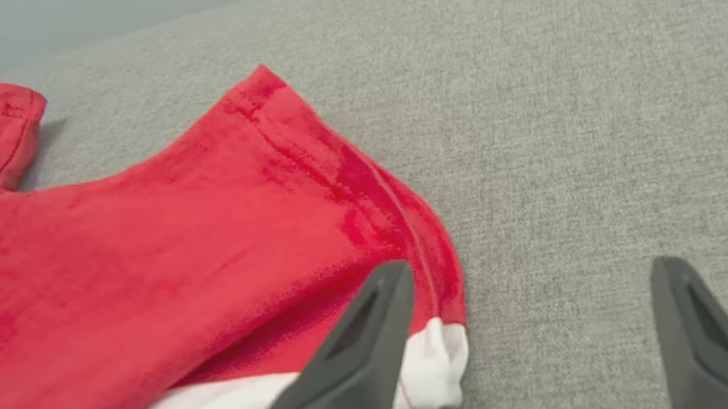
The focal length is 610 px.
Between the surface at (466,70) and the surface at (492,212), the one more in the foreground is the surface at (492,212).
The vector from the surface at (401,276) to the surface at (38,227) has a length of 174mm.
From the viewpoint of this photo, the surface at (48,306) is 215mm away.
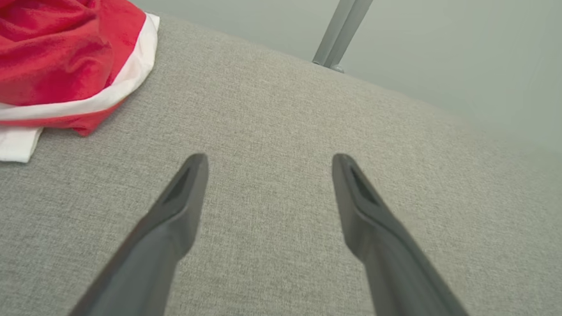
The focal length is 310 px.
Between the surface at (28,120) and the surface at (168,249), the one more in the foreground is the surface at (168,249).
The vector from the surface at (520,14) to the surface at (300,302) has a length of 837mm.
From the viewpoint of this photo, the surface at (129,207) is 182mm away.
